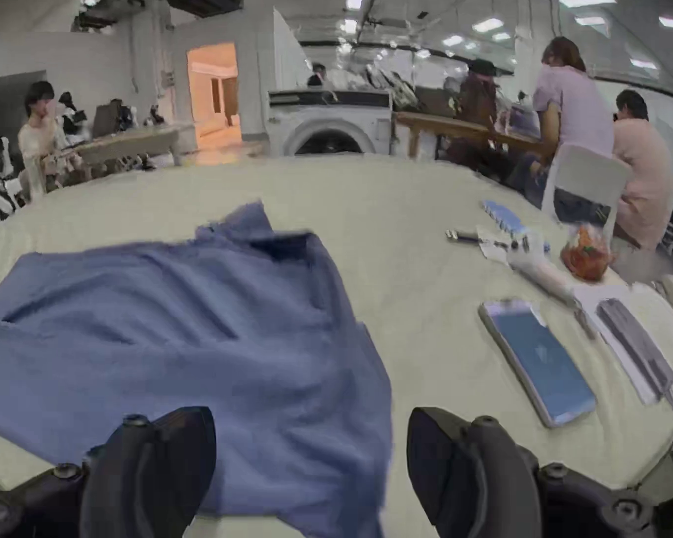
* **farther object (pixel (395, 254) | pixel (84, 215)):** pixel (84, 215)
* **pixel (203, 518) depth (from camera):** 10.9cm
* **estimated 3D distance, pixel (387, 268) to pixel (132, 239):** 41.8cm
* **pixel (387, 268) z-depth:** 33.8cm
* **camera range to pixel (510, 281):** 33.1cm
* **depth reading for pixel (277, 156):** 130.5cm
* **camera-to-pixel (132, 239) distance:** 39.7cm
